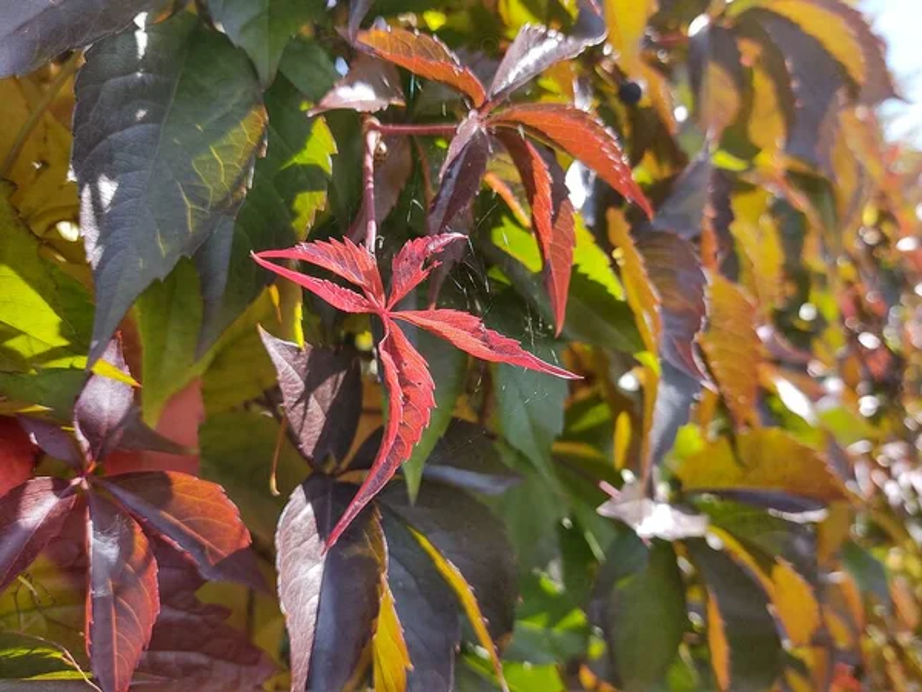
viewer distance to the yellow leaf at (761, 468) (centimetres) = 45.3
